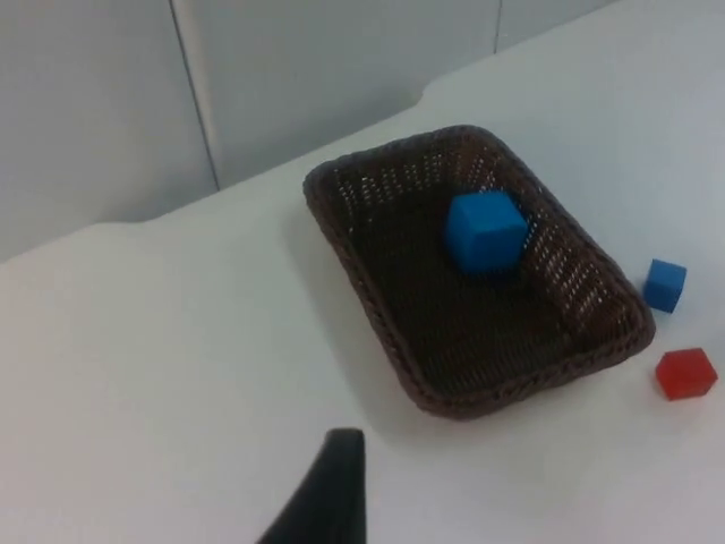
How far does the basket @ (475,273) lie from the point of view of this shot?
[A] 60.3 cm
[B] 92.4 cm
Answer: [A]
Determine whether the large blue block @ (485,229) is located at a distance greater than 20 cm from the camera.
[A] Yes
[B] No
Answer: [A]
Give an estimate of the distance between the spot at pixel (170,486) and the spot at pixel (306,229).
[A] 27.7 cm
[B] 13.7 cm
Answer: [A]
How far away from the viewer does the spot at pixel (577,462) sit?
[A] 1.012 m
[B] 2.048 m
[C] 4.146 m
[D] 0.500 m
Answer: [D]
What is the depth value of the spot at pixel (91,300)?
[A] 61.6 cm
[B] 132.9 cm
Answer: [A]
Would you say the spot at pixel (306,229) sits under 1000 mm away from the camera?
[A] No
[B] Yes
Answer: [B]
